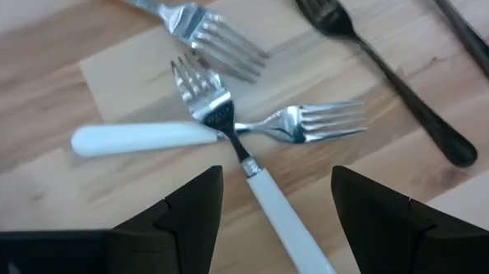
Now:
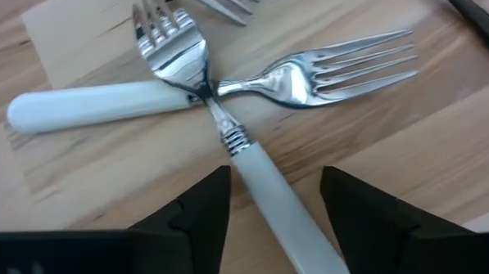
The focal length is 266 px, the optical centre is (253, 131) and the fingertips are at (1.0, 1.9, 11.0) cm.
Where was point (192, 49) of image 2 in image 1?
[221, 99]
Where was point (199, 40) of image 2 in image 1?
[226, 92]
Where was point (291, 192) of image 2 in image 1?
[287, 202]
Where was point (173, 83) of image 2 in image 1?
[205, 123]
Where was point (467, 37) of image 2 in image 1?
[399, 101]
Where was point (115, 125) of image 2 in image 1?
[155, 152]
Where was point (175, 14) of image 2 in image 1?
[208, 74]
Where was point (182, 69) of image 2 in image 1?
[212, 113]
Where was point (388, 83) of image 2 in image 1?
[349, 132]
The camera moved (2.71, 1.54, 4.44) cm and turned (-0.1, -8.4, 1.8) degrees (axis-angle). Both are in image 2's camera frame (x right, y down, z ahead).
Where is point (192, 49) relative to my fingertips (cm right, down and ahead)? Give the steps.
Match in image 1: (221, 99)
Lens distortion: small
Without the rotation = (221, 99) rotated by (0.1, 8.4, -1.8) degrees = (259, 99)
Shift in x = 259 − 192 = 67 px
Pixels from centre = 259 − 253 = 6 px
Depth = (focal length × move right − pixels from centre × move ahead) ÷ shift = (266 × 2.71 − 6 × 4.44) ÷ 67 = (720.86 − 26.64) ÷ 67 = 694.22 ÷ 67 = 10.4 cm
Right of the camera = (x − centre x) × depth ÷ focal length = (192 − 253) × 10.4 ÷ 266 = -2.4 cm
Down from the camera = (y − centre y) × depth ÷ focal length = (49 − 131) × 10.4 ÷ 266 = -3.2 cm
Offset = (right, down, depth) − fingertips = (-2.4, -3.2, 10.4) − (1.0, 1.9, 11.0) = (-3.4, -5.1, -0.6) cm
Between the fingers? no
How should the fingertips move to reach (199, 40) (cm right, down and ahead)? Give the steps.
Match in image 1: (226, 92)
Lens distortion: small
Without the rotation = (226, 92) rotated by (0.1, 8.4, -1.8) degrees = (264, 92)
Shift in x = 264 − 199 = 65 px
Pixels from centre = 264 − 253 = 11 px
Depth = (focal length × move right − pixels from centre × move ahead) ÷ shift = (266 × 2.71 − 11 × 4.44) ÷ 65 = (720.86 − 48.84) ÷ 65 = 672.02 ÷ 65 = 10.3 cm
Right of the camera = (x − centre x) × depth ÷ focal length = (199 − 253) × 10.3 ÷ 266 = -2.1 cm
Down from the camera = (y − centre y) × depth ÷ focal length = (40 − 131) × 10.3 ÷ 266 = -3.5 cm
Offset = (right, down, depth) − fingertips = (-2.1, -3.5, 10.3) − (1.0, 1.9, 11.0) = (-3.1, -5.4, -0.7) cm
Between the fingers? no
